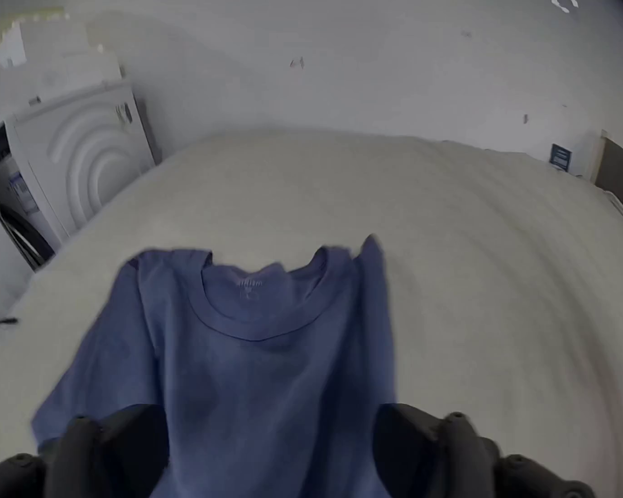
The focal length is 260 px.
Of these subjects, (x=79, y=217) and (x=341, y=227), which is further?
(x=79, y=217)

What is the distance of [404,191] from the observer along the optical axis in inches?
16.73

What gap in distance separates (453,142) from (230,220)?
82.5cm

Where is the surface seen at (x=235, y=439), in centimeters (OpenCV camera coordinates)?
(-4.7, 12.6, 13.3)

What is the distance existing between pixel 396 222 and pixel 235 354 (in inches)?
10.52

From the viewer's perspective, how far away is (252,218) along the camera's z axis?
0.356 metres

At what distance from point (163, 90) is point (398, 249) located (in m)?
1.067

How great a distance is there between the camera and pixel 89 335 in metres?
0.184

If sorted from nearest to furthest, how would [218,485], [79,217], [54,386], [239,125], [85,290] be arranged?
[218,485] < [54,386] < [85,290] < [79,217] < [239,125]

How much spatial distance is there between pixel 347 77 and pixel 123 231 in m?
0.874

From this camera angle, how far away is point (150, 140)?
928 millimetres

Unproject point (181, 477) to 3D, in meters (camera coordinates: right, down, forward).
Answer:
(-0.079, 0.145, 0.103)

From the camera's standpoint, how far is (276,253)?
0.293 meters

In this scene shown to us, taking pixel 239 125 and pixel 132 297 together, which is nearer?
pixel 132 297

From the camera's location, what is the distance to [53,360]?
0.529ft

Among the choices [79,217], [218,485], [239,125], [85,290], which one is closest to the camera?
[218,485]

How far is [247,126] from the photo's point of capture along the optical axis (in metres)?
0.929

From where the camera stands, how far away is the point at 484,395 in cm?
15.9

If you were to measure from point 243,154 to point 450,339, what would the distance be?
59.5 cm

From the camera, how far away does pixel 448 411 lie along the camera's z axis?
0.503 feet

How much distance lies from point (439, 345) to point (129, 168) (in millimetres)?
944

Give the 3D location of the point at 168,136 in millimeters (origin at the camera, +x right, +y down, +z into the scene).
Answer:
(-586, -512, 931)

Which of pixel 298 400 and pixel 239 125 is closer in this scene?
pixel 298 400
